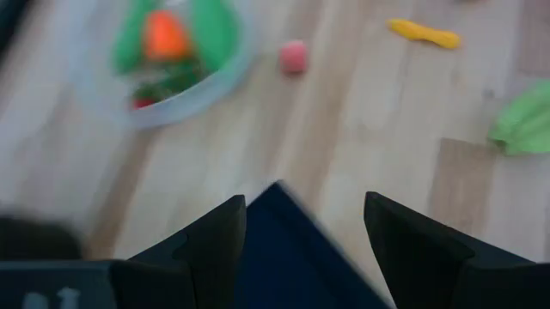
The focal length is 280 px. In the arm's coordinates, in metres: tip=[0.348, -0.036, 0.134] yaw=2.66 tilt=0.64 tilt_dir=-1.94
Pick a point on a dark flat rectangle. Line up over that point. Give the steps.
Dark flat rectangle: at (292, 249)
Spot straight below the gripper: (304, 224)
Offset right in the picture ≈ -0.011 m
Offset up in the picture ≈ -0.020 m
Picture right, in the arm's axes = (cos(yaw), sin(yaw)) = (cos(2.66), sin(2.66)) = (-0.886, 0.463)
Picture up, in the arm's axes = (-sin(yaw), cos(yaw)) = (-0.463, -0.886)
Move = offset right × picture right + offset up × picture up = -0.011 × (-0.886, 0.463) + (-0.020) × (-0.463, -0.886) = (0.019, 0.013) m
New position = tip + move = (0.348, -0.036) + (0.019, 0.013) = (0.367, -0.023) m
Length of the move = √(0.019² + 0.013²) = 0.023 m
Already lined up (within 0.02 m)? 0.023 ≥ 0.02, so no
